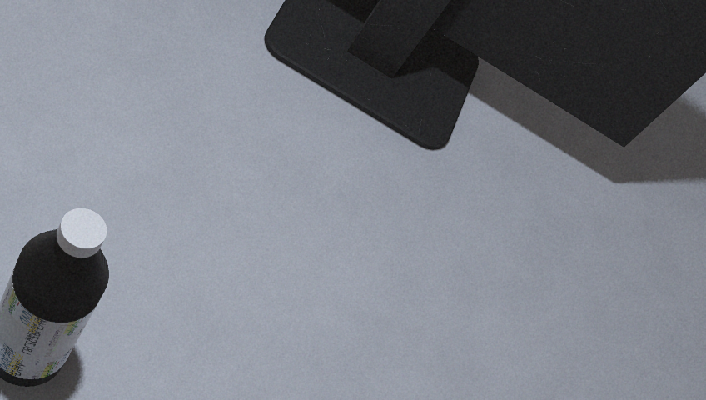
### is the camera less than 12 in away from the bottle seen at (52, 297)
no

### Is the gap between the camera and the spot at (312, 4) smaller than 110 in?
yes

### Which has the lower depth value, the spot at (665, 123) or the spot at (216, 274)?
the spot at (216, 274)

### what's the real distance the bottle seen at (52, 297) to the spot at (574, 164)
about 26.7 in

